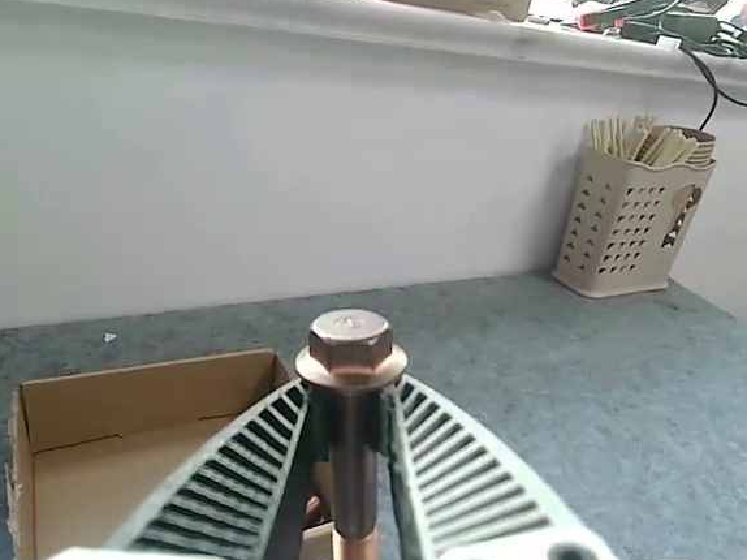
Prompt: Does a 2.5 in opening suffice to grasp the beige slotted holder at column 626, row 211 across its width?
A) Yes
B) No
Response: B

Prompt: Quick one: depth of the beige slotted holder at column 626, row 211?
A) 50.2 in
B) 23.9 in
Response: B

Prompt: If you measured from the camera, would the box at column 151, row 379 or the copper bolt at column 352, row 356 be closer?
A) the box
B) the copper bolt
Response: B

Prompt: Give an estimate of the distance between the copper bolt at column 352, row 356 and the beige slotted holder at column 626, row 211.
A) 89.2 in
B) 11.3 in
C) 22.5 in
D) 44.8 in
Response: C

